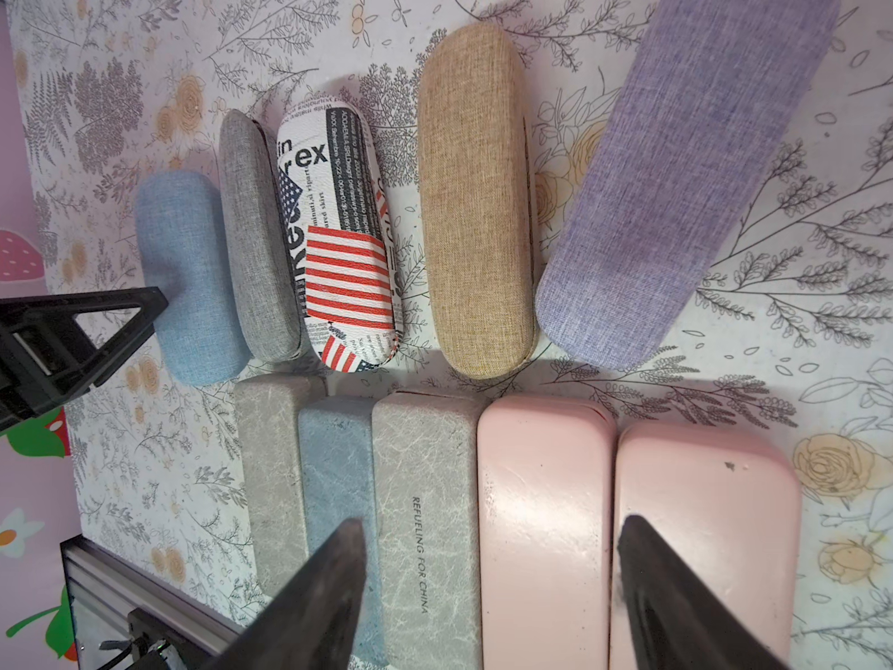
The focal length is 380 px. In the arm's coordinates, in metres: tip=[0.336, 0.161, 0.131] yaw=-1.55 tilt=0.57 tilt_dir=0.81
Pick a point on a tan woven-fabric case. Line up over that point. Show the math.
Tan woven-fabric case: pixel (472, 124)
Spot straight below the gripper: (574, 430)
Error right in the picture ≈ -0.049 m
Error up in the picture ≈ 0.138 m
Picture right, in the arm's axes = (cos(yaw), sin(yaw)) = (cos(-1.55), sin(-1.55)) = (0.021, -1.000)
Picture up, in the arm's axes = (-sin(yaw), cos(yaw)) = (1.000, 0.021)
Move = error right × picture right + error up × picture up = -0.049 × (0.021, -1.000) + 0.138 × (1.000, 0.021) = (0.137, 0.052) m
Goal = tip + move = (0.336, 0.161) + (0.137, 0.052) = (0.473, 0.213) m
Length of the move = √(0.137² + 0.052²) = 0.147 m
Lined up before the move (within 0.02 m)? 0.147 ≥ 0.02, so no
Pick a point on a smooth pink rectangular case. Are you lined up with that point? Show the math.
Smooth pink rectangular case: pixel (547, 440)
Spot straight below the gripper: (574, 430)
Error right in the picture ≈ -0.013 m
Error up in the picture ≈ -0.007 m
Picture right, in the arm's axes = (cos(yaw), sin(yaw)) = (cos(-1.55), sin(-1.55)) = (0.021, -1.000)
Picture up, in the arm's axes = (-sin(yaw), cos(yaw)) = (1.000, 0.021)
Move = error right × picture right + error up × picture up = -0.013 × (0.021, -1.000) + (-0.007) × (1.000, 0.021) = (-0.007, 0.013) m
Goal = tip + move = (0.336, 0.161) + (-0.007, 0.013) = (0.329, 0.174) m
Length of the move = √((-0.007)² + 0.013²) = 0.015 m
Lined up (within 0.02 m)? 0.015 < 0.02, so yes
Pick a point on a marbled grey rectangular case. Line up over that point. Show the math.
Marbled grey rectangular case: pixel (427, 420)
Spot straight below the gripper: (574, 430)
Error right in the picture ≈ -0.079 m
Error up in the picture ≈ -0.003 m
Picture right, in the arm's axes = (cos(yaw), sin(yaw)) = (cos(-1.55), sin(-1.55)) = (0.021, -1.000)
Picture up, in the arm's axes = (-sin(yaw), cos(yaw)) = (1.000, 0.021)
Move = error right × picture right + error up × picture up = -0.079 × (0.021, -1.000) + (-0.003) × (1.000, 0.021) = (-0.005, 0.079) m
Goal = tip + move = (0.336, 0.161) + (-0.005, 0.079) = (0.331, 0.240) m
Length of the move = √((-0.005)² + 0.079²) = 0.079 m
Lined up before the move (within 0.02 m)? 0.079 ≥ 0.02, so no
